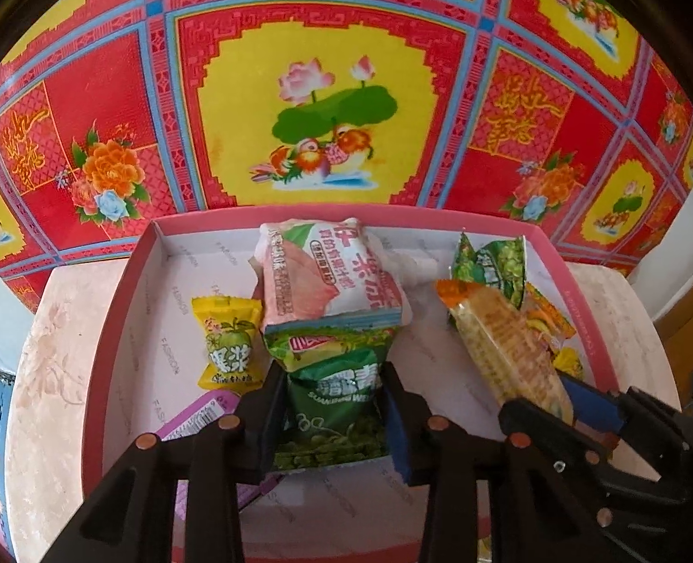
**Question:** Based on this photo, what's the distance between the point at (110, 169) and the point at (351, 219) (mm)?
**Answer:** 149 millimetres

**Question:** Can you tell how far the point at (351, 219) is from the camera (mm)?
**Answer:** 163 millimetres

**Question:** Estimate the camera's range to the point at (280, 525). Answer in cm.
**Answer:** 8.3 centimetres

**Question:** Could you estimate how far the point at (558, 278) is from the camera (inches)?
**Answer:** 6.7 inches

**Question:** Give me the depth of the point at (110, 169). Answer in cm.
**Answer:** 10.8 centimetres

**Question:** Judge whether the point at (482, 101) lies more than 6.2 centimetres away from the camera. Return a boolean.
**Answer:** True

